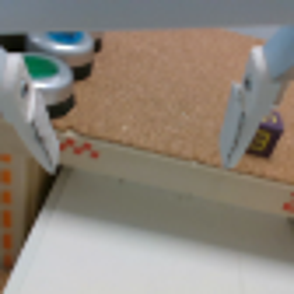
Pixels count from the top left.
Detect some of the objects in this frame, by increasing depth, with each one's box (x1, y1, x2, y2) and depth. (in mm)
- silver round push button: [24, 52, 74, 119], 334 mm
- purple block: [248, 112, 284, 158], 342 mm

